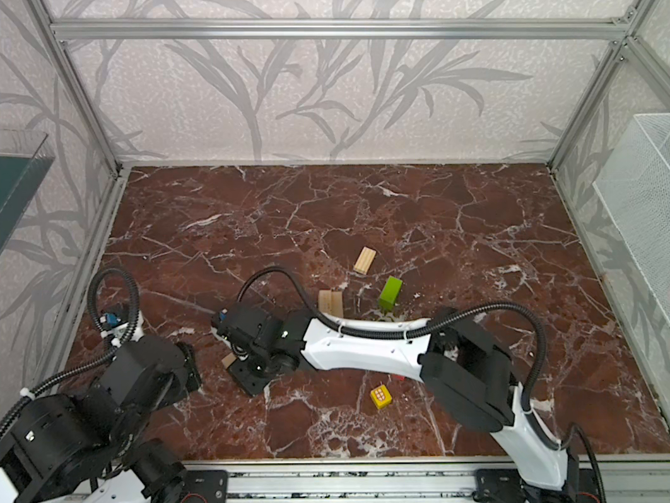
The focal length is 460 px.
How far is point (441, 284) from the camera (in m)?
1.008
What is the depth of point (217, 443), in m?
0.809
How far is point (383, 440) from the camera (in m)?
0.809
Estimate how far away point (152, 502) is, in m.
0.631
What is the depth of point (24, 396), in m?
0.465
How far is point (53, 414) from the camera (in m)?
0.446
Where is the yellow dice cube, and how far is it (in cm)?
(380, 395), 84.1 cm
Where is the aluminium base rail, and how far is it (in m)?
(417, 492), 0.768 m
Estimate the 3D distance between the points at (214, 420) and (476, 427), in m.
0.487
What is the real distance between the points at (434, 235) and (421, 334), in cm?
58.9
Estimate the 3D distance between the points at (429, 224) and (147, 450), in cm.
75.1
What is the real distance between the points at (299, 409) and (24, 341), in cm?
55.8
